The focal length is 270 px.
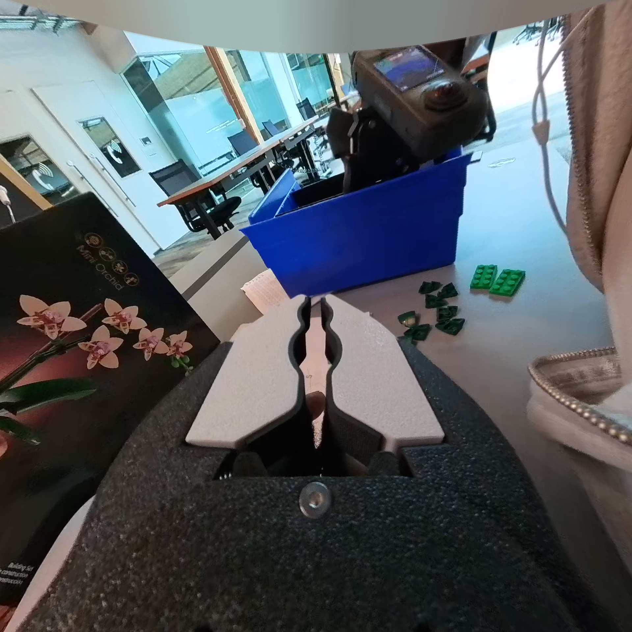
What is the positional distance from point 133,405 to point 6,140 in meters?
5.166

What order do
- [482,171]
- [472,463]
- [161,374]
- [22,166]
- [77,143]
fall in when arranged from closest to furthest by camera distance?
[472,463], [161,374], [482,171], [22,166], [77,143]

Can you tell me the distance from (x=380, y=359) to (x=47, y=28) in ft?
20.475

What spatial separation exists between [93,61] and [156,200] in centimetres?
198.8

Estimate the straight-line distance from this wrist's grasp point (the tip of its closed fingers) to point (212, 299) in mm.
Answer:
353

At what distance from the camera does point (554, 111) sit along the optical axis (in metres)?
2.358

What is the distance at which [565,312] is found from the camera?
18.7 centimetres

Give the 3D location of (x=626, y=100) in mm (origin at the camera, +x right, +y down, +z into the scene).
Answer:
(111, -77, 95)

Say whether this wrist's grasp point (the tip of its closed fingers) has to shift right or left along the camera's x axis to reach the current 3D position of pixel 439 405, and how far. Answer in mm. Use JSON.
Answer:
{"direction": "right", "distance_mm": 33}

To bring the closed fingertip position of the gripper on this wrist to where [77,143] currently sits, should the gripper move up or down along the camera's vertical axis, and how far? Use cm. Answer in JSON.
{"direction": "up", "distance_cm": 245.1}

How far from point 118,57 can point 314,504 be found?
6424mm

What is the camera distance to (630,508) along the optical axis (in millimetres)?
106

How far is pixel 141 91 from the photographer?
4410mm

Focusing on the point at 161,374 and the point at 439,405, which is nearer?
the point at 439,405

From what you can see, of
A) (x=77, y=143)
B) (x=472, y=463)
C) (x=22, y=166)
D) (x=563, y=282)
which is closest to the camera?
(x=472, y=463)

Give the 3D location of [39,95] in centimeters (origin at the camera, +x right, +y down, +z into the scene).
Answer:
(-359.2, -287.3, 345.1)

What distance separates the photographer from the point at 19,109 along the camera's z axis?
10.821 ft

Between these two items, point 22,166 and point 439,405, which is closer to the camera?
point 439,405

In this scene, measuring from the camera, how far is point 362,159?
0.235m

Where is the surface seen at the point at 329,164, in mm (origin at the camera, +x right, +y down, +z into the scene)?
(212, -2407, 4210)

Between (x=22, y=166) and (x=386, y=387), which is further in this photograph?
(x=22, y=166)

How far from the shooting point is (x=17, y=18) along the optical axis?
10.100 feet

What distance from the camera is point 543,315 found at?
7.55 inches

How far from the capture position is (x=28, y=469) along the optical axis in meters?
0.183

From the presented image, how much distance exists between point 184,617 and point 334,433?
0.151 feet

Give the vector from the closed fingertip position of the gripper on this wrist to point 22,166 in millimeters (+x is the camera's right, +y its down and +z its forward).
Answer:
(-3737, -1894, 3236)

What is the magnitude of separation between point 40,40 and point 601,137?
6.118 metres
